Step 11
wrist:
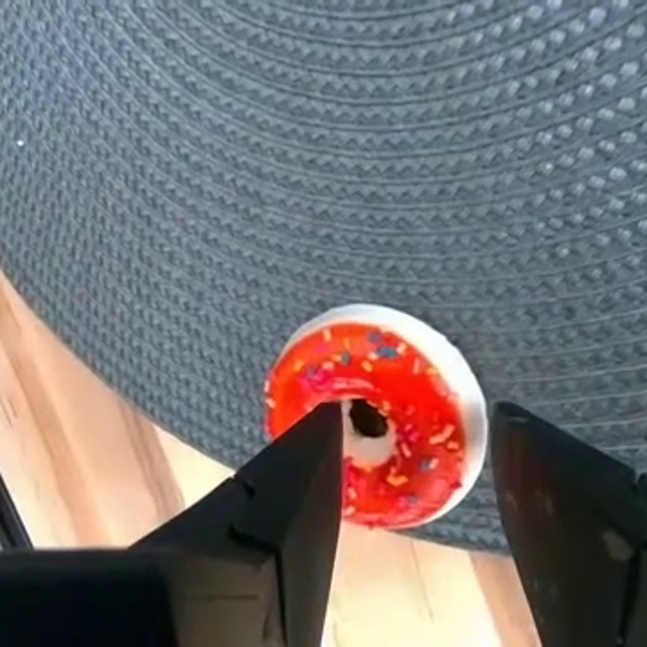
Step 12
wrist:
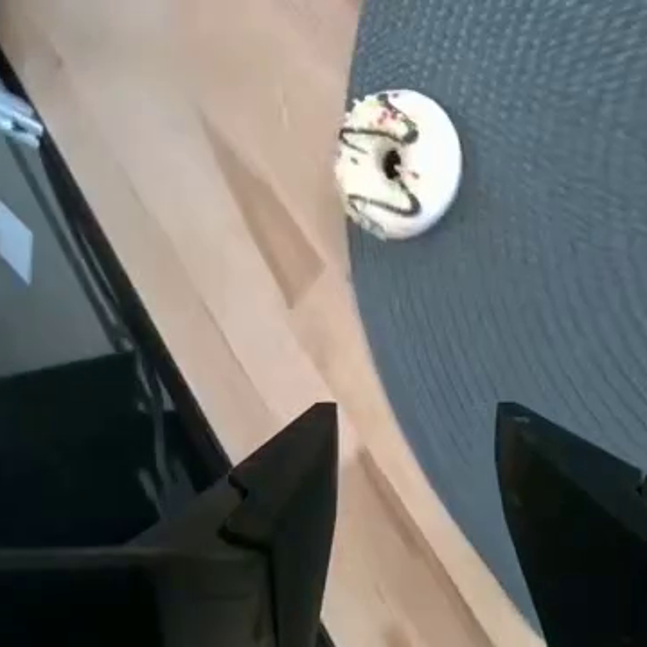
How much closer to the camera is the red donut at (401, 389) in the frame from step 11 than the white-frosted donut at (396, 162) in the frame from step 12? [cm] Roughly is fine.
10
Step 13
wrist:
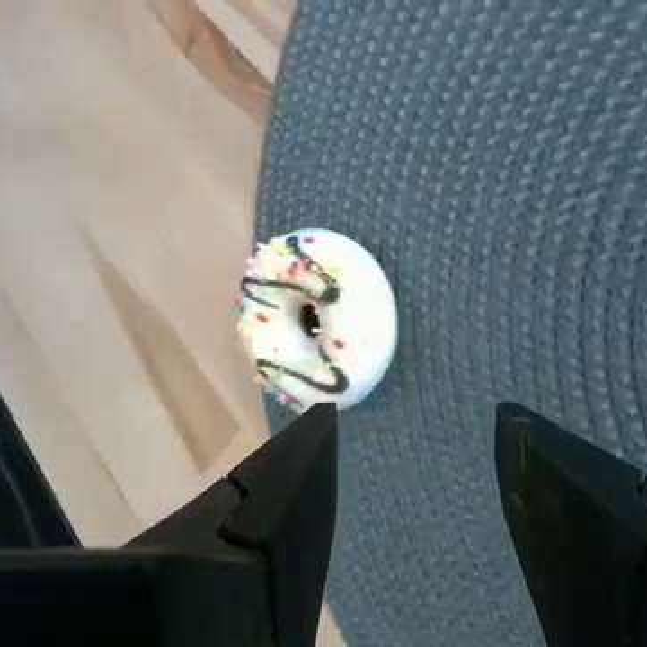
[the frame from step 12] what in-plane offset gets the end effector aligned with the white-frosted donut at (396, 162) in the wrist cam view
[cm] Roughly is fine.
left by 0, then up by 4
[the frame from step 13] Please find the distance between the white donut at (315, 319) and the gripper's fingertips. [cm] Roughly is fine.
7
